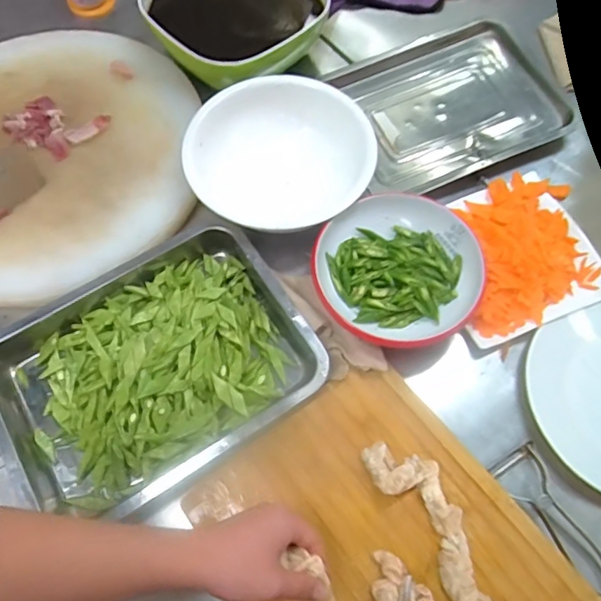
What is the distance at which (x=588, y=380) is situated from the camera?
2.026 ft

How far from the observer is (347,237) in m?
0.662

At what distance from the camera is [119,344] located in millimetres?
610

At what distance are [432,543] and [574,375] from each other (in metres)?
0.262

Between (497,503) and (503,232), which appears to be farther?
(503,232)

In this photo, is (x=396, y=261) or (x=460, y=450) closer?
(x=460, y=450)

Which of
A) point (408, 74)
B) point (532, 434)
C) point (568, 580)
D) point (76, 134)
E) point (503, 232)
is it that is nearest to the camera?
point (568, 580)

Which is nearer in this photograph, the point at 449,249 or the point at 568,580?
the point at 568,580

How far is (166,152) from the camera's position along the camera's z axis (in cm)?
73.0

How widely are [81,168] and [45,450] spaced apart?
1.253 ft

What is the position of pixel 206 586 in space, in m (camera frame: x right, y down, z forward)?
(-0.069, 0.209, 0.384)

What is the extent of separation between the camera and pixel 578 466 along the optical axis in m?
0.575

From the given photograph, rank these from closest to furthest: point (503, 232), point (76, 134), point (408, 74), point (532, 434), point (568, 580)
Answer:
point (568, 580) < point (532, 434) < point (503, 232) < point (76, 134) < point (408, 74)

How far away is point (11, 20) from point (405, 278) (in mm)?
782

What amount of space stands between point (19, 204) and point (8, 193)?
0.072 ft

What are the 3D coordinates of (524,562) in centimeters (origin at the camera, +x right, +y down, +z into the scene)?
(22.5, 26.3, 52.8)

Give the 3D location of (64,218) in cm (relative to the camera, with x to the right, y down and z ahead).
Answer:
(-31.0, -10.7, 68.7)

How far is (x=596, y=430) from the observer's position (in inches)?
23.32

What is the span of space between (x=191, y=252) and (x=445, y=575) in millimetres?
475

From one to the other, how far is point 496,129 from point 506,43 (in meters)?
0.166

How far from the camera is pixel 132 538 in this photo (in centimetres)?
37.8

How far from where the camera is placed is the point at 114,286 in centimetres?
65.2

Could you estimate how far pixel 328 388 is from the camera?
1.960 ft
